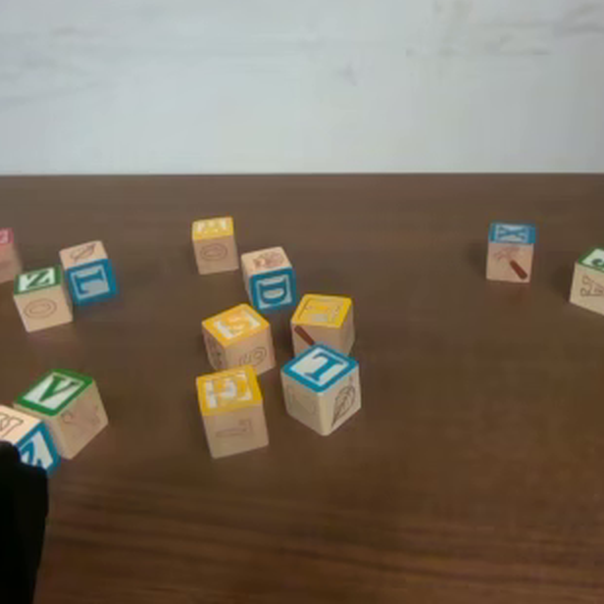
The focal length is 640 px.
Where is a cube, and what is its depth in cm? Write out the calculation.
Location: (232, 404)
Opposite edges: (224, 371), (241, 451)
Span in pixels = sqrt((241 - 224)**2 + (451 - 371)**2) = 82 px
Physical span ~ 4.1 cm
Depth = focal length * physical span / span in pixels = 640 * 4.1 / 82 = 32.0 cm
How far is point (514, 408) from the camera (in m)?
0.341
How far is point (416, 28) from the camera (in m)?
0.557
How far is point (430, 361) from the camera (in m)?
0.378
